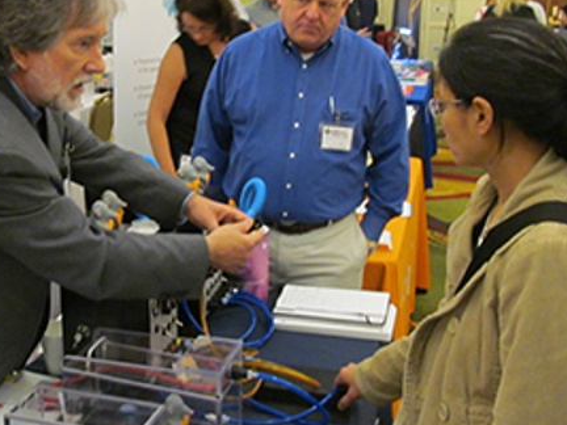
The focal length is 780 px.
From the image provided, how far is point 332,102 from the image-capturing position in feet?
7.25

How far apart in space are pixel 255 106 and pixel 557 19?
35.3 ft

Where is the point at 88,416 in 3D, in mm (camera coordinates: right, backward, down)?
(-306, -1210, 321)

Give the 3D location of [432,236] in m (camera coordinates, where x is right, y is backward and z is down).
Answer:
(0.97, -5.13, 0.16)

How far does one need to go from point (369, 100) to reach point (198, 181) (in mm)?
619

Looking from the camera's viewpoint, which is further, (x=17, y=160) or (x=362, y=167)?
(x=362, y=167)

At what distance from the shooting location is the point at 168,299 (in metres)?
1.46

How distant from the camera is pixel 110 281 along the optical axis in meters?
1.29

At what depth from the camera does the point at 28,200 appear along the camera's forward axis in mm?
1209

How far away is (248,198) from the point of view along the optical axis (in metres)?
2.01

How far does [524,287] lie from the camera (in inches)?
38.2

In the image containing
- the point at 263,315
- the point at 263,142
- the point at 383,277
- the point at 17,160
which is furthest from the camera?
the point at 383,277

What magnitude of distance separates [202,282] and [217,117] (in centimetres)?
101

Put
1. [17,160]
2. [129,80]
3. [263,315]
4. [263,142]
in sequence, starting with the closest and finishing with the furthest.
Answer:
[17,160] → [263,315] → [263,142] → [129,80]

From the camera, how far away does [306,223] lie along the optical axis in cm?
223

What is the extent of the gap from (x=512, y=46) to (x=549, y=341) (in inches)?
15.1

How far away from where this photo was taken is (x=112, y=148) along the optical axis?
1.75 meters

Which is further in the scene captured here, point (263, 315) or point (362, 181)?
point (362, 181)

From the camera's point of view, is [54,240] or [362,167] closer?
[54,240]

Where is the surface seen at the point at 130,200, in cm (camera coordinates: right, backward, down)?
(-34, -174, -3)

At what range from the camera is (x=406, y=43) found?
355 inches

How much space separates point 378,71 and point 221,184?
60 centimetres

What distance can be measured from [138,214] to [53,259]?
1.83ft
